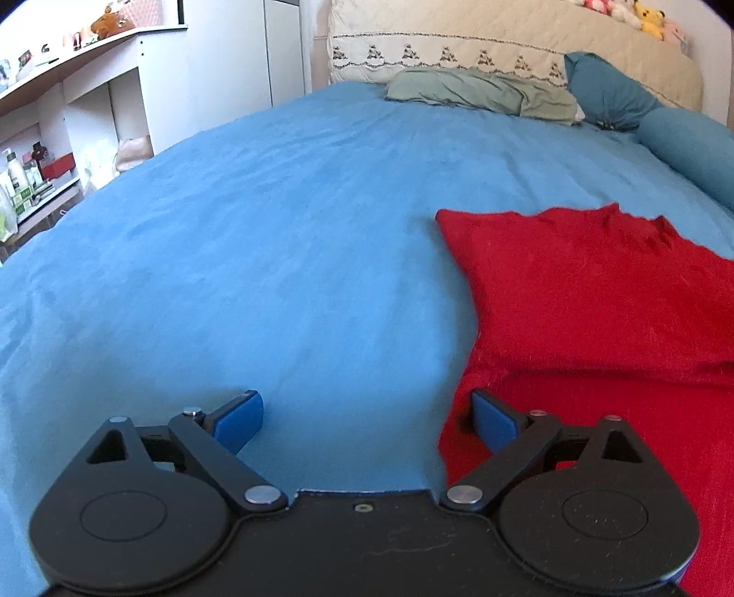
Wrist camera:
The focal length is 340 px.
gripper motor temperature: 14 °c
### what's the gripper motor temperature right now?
the gripper motor is at 14 °c.

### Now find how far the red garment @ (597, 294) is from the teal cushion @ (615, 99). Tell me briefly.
approx 1.332 m

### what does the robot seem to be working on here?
it seems to be folding or handling a piece of red cloth.

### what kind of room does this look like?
it looks like a bedroom, with the camera looking across a bed.

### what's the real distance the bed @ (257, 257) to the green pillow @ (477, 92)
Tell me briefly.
Around 0.993 m, point to point.

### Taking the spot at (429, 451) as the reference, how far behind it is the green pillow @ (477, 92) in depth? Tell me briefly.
About 0.710 m further away.

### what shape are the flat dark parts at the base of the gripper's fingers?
they're rounded, with a circle marked on each one.

